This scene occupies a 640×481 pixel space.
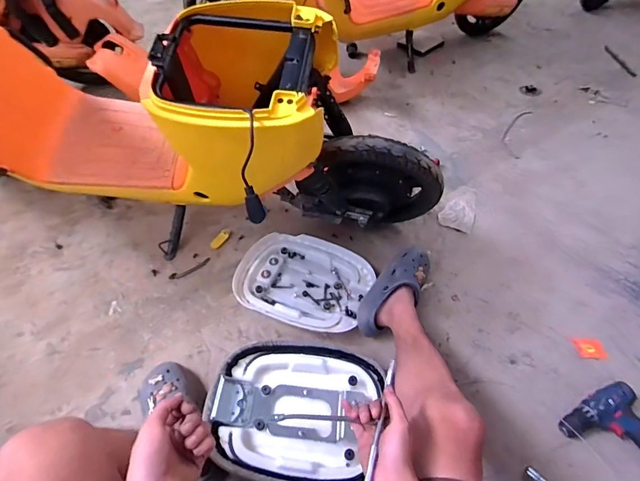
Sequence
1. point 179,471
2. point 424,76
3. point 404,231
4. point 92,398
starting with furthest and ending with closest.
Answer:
point 424,76
point 404,231
point 92,398
point 179,471

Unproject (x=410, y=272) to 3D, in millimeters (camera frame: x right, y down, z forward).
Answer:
(220, 77, 965)

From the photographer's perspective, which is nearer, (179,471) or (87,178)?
(179,471)

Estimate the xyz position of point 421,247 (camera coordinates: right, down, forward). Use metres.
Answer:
(0.302, 0.021, 1.184)

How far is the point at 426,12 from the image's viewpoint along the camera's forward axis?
1666mm

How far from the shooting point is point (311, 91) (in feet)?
2.696

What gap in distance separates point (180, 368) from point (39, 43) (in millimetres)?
1239

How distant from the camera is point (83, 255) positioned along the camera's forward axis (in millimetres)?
1110

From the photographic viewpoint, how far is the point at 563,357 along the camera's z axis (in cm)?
96.4

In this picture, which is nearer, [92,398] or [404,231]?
[92,398]

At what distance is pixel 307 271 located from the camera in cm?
107.8

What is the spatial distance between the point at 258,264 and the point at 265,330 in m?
0.186

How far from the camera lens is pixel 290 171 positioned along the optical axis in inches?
30.76

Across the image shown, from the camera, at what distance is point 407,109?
5.268 feet

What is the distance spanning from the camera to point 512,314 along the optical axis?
102.3cm

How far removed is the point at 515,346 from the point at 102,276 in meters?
1.085

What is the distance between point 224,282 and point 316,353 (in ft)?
1.127

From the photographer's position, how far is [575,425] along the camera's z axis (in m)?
0.825

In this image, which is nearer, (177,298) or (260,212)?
(260,212)

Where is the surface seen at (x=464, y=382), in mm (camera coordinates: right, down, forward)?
(328, 321, 902)

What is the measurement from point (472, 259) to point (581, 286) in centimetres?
29.3

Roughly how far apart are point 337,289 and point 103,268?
2.112 ft

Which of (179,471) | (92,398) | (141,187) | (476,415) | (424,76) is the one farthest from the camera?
(424,76)
